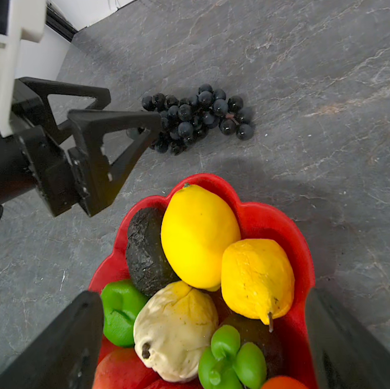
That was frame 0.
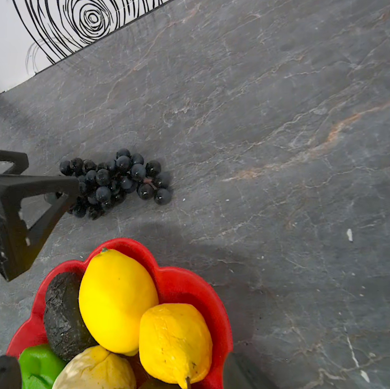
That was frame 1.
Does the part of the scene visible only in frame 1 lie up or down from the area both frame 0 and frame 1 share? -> Up
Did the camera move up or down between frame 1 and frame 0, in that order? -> Down
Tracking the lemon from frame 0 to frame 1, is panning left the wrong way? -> No
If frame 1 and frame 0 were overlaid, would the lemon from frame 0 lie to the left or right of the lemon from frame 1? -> Right
